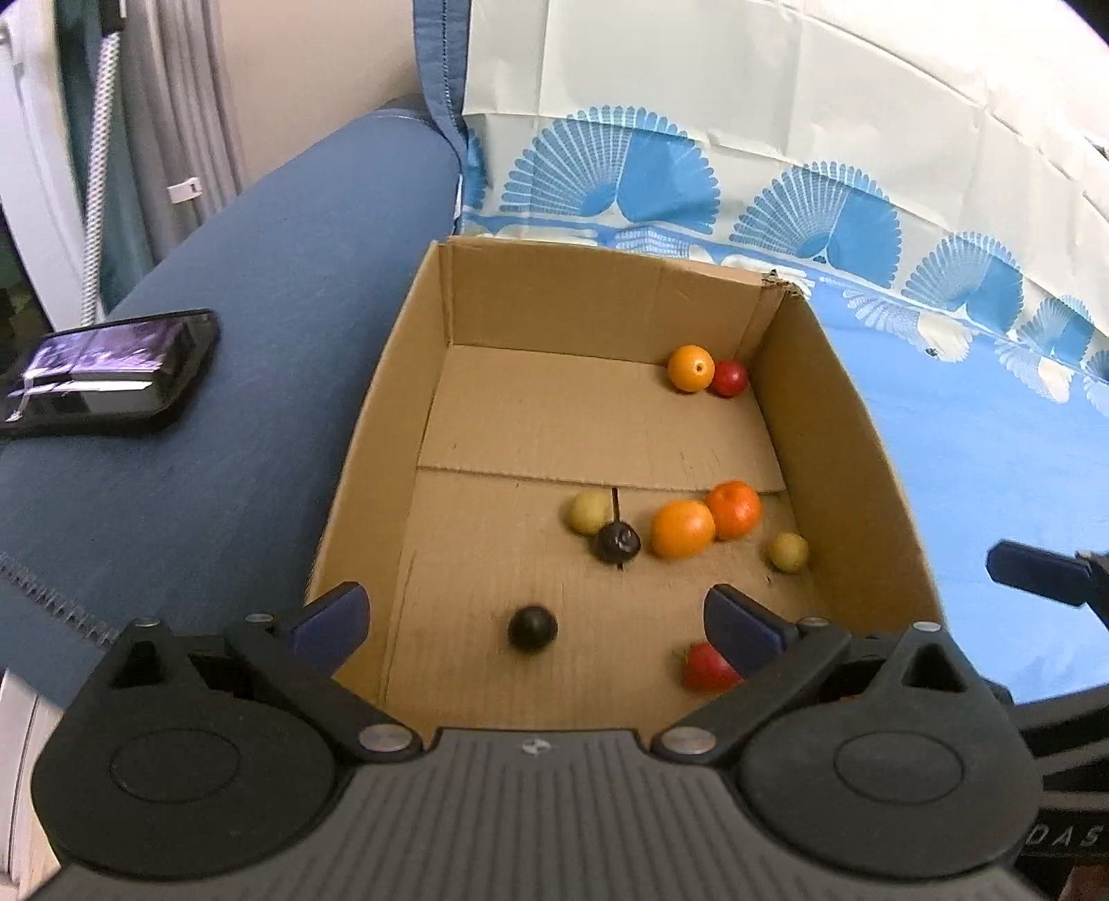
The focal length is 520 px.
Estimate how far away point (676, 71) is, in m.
0.467
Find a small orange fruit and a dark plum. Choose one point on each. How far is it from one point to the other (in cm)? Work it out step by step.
Small orange fruit: at (692, 369), depth: about 39.3 cm
Dark plum: at (619, 543), depth: about 30.5 cm
Offset in the image plane: about 14.2 cm
Depth offset = 39.3 - 30.5 = 8.8 cm
Distance = sqrt(offset in the image plane^2 + depth offset^2) = sqrt(14.2^2 + 8.8^2) = 16.7 cm
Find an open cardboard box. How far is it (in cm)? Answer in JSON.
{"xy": [375, 451], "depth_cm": 25.4}
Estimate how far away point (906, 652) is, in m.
0.073
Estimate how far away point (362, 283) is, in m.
0.333
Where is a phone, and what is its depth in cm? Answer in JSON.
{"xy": [105, 371], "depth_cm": 18.6}
